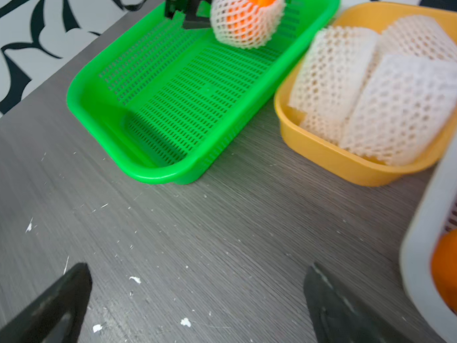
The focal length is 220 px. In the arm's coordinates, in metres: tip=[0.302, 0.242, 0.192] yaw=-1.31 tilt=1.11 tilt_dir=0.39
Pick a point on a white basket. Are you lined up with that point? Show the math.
White basket: pixel (449, 205)
Spot straight below the gripper: (243, 301)
Offset right in the picture ≈ 0.147 m
Offset up in the picture ≈ 0.042 m
Picture right, in the arm's axes = (cos(yaw), sin(yaw)) = (cos(-1.31), sin(-1.31)) = (0.258, -0.966)
Picture up, in the arm's axes = (-sin(yaw), cos(yaw)) = (0.966, 0.258)
Move = offset right * picture right + offset up * picture up = 0.147 * (0.258, -0.966) + 0.042 * (0.966, 0.258) = (0.078, -0.131) m
Goal = tip + move = (0.302, 0.242) + (0.078, -0.131) = (0.380, 0.111) m
Distance to move = sqrt(0.078^2 + (-0.131)^2) = 0.152 m
Lined up (within 0.02 m)? 0.152 >= 0.02, so no
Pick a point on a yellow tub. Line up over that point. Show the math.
Yellow tub: pixel (383, 11)
Spot straight below the gripper: (243, 301)
Offset right in the picture ≈ 0.239 m
Offset up in the picture ≈ 0.319 m
Picture right, in the arm's axes = (cos(yaw), sin(yaw)) = (cos(-1.31), sin(-1.31)) = (0.258, -0.966)
Picture up, in the arm's axes = (-sin(yaw), cos(yaw)) = (0.966, 0.258)
Move = offset right * picture right + offset up * picture up = 0.239 * (0.258, -0.966) + 0.319 * (0.966, 0.258) = (0.370, -0.149) m
Goal = tip + move = (0.302, 0.242) + (0.370, -0.149) = (0.672, 0.093) m
Distance to move = sqrt(0.370^2 + (-0.149)^2) = 0.399 m
Lined up before moving (within 0.02 m)? 0.399 >= 0.02, so no
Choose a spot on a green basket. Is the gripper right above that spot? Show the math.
Green basket: pixel (169, 92)
Spot straight below the gripper: (243, 301)
Offset right in the picture ≈ -0.104 m
Offset up in the picture ≈ 0.307 m
Picture right, in the arm's axes = (cos(yaw), sin(yaw)) = (cos(-1.31), sin(-1.31)) = (0.258, -0.966)
Picture up, in the arm's axes = (-sin(yaw), cos(yaw)) = (0.966, 0.258)
Move = offset right * picture right + offset up * picture up = -0.104 * (0.258, -0.966) + 0.307 * (0.966, 0.258) = (0.270, 0.180) m
Goal = tip + move = (0.302, 0.242) + (0.270, 0.180) = (0.572, 0.422) m
Distance to move = sqrt(0.270^2 + 0.180^2) = 0.324 m
Lined up (within 0.02 m)? 0.324 >= 0.02, so no
